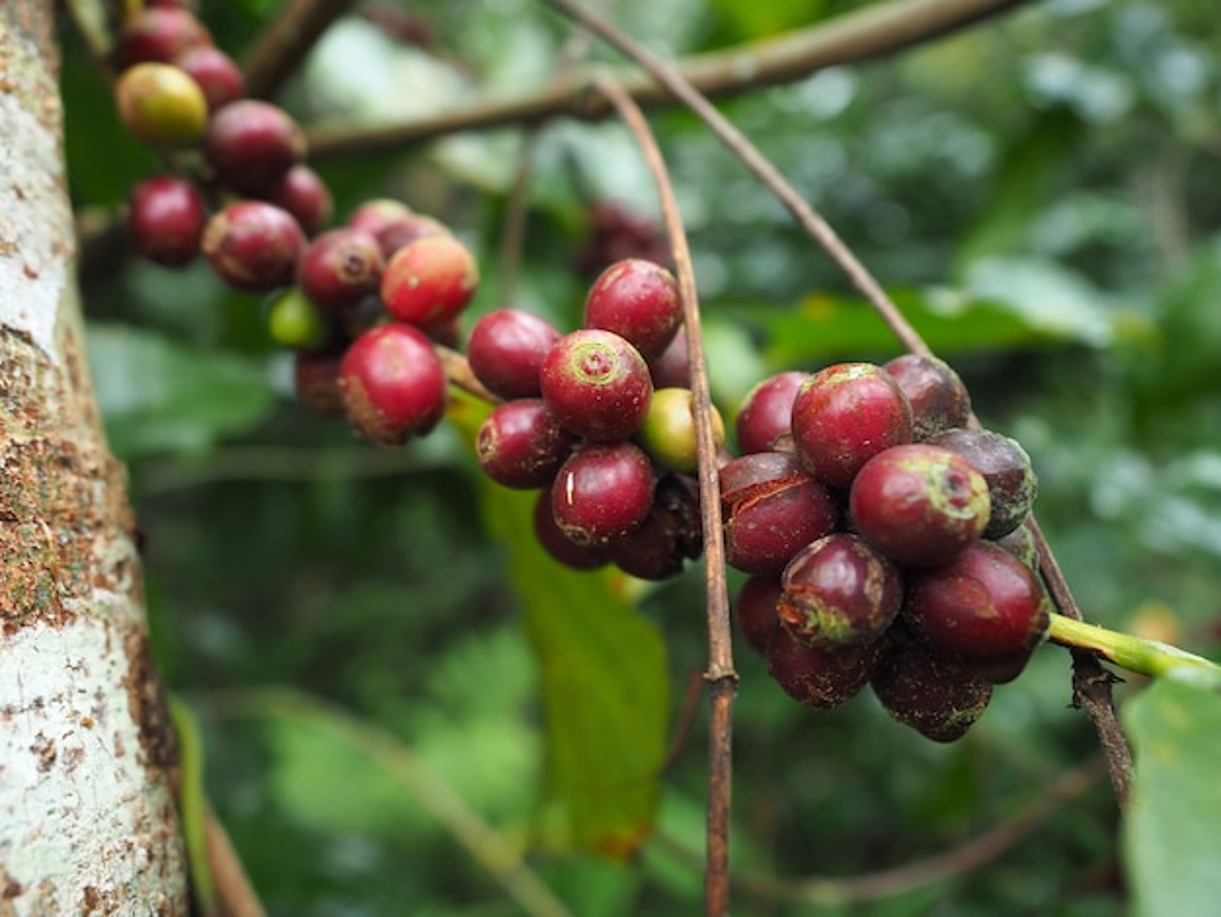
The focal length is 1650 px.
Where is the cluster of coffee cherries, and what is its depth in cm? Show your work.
Pixel: (884, 543)
Edges: (814, 375), (962, 734)
Size in pixels = sqrt((962 - 814)^2 + (734 - 375)^2) = 388 px
Physical size ≈ 4.2 cm
Depth = focal length * physical size / size in pixels = 1650 * 4.2 / 388 = 17.9 cm
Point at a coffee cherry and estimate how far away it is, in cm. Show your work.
Pixel: (980, 609)
Edges: (907, 582), (1042, 635)
Size in pixels = sqrt((1042 - 907)^2 + (635 - 582)^2) = 145 px
Physical size ≈ 1.5 cm
Depth = focal length * physical size / size in pixels = 1650 * 1.5 / 145 = 17.1 cm
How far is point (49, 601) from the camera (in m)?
0.183
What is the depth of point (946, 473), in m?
0.170
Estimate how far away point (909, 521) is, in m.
0.168
